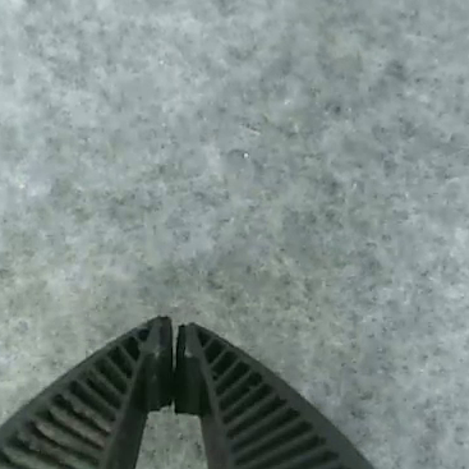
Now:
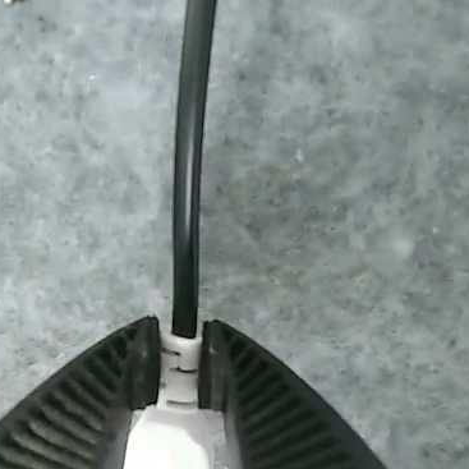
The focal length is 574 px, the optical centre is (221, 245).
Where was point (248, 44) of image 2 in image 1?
out of view
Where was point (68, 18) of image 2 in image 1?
out of view
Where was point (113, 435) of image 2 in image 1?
on the gripper
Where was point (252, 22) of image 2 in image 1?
out of view
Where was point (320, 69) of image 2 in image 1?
out of view
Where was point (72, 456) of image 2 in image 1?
on the gripper
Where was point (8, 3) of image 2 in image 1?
out of view
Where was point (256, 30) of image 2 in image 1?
out of view
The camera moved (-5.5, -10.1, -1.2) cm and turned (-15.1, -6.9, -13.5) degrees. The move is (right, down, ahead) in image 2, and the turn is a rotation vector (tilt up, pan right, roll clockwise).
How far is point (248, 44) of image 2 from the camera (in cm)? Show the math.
Same point in image 1: out of view, so can't triangulate
Depth: about 13.2 cm
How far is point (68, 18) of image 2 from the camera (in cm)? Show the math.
Same point in image 1: out of view, so can't triangulate
Depth: about 13.2 cm
